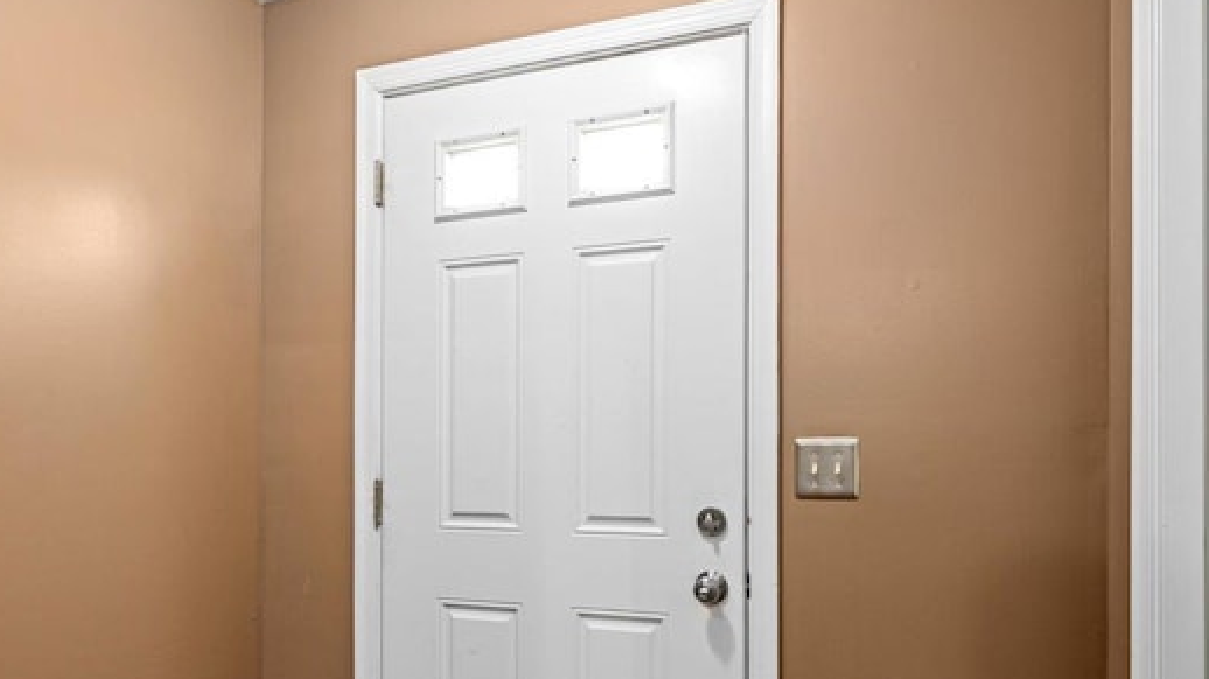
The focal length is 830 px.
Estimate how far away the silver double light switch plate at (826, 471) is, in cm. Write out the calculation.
Edge pixels: (794, 468), (859, 468)
True size: about 13.6 cm
Apparent size = 859 - 794 = 65 px
Depth = focal length * true size / apparent size = 830 * 13.6 / 65 = 173.7 cm
